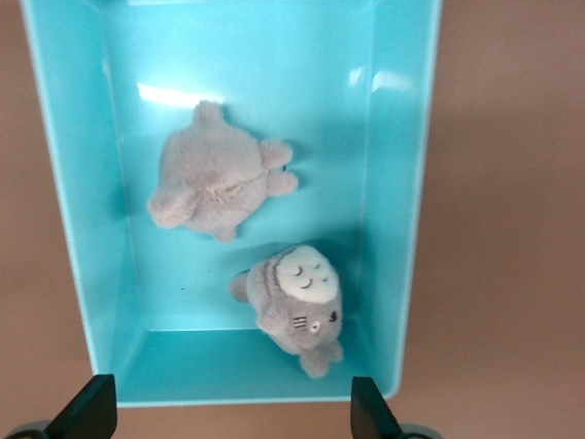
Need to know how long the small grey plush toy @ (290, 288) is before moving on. About 110 mm.
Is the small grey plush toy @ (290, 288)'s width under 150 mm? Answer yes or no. Yes.
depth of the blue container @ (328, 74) About 333 mm.
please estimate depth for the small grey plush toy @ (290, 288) About 326 mm.
